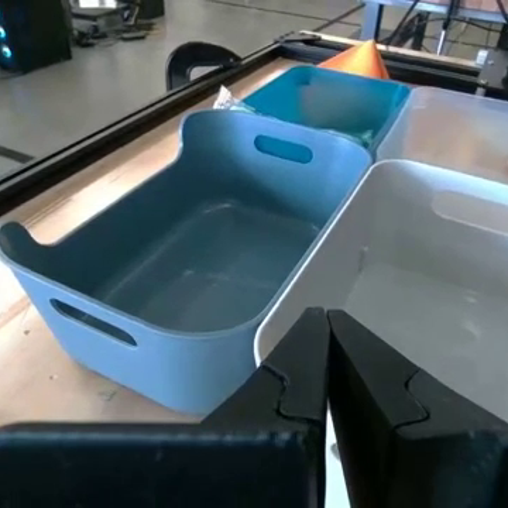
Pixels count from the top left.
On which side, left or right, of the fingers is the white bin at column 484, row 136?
right

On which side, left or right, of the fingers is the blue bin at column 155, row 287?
left

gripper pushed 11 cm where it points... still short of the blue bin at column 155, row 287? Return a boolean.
true

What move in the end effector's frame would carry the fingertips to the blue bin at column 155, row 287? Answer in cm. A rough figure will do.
9 cm left, 7 cm down and 18 cm forward

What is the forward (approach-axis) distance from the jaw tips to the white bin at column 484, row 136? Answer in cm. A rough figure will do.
38 cm

